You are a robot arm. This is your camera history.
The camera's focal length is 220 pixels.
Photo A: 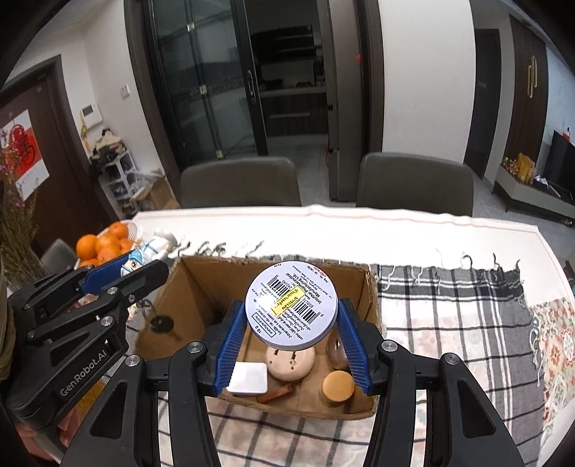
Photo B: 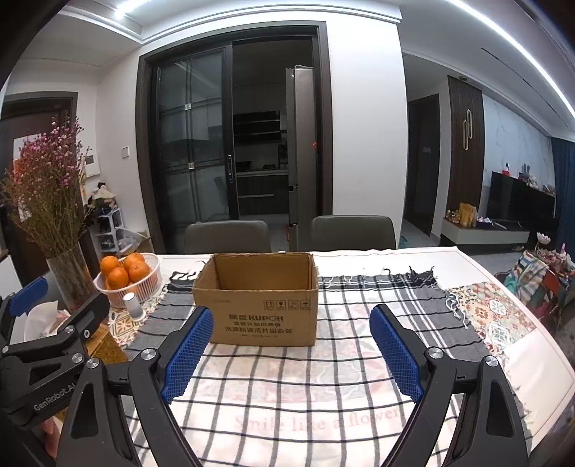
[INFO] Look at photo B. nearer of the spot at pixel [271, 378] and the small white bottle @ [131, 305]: the spot at pixel [271, 378]
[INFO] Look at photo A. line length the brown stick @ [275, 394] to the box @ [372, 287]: 19.0 centimeters
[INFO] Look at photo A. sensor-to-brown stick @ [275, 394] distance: 24.6 centimeters
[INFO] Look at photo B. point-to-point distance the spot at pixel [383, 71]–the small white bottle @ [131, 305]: 197.1 centimeters
